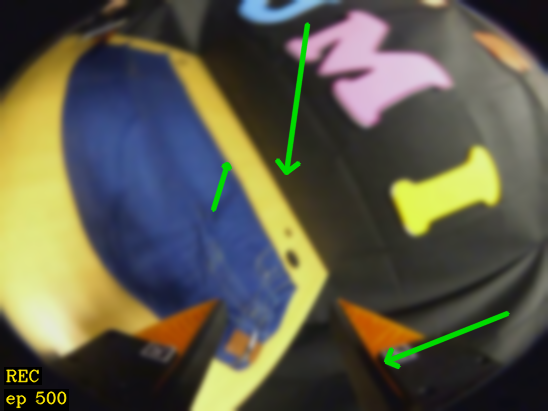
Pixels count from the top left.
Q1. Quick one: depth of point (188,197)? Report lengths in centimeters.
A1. 34.2 centimetres

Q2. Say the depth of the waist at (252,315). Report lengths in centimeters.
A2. 31.2 centimetres

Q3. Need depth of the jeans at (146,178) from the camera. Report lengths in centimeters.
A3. 28.0 centimetres

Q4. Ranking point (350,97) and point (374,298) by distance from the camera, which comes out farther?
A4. point (374,298)

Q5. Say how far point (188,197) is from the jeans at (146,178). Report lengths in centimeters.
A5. 8.5 centimetres

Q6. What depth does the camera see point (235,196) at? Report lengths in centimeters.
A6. 44.4 centimetres

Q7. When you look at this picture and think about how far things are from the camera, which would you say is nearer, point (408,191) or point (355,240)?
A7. point (408,191)

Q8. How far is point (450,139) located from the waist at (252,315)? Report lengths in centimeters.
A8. 57.8 centimetres

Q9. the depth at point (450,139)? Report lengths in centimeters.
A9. 31.8 centimetres

